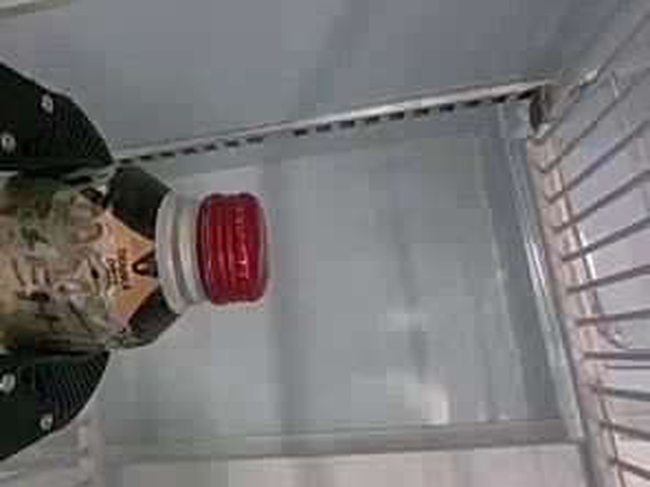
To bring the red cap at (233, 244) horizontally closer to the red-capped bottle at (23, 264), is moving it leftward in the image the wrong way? no
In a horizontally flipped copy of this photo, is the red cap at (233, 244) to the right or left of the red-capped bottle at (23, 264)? left
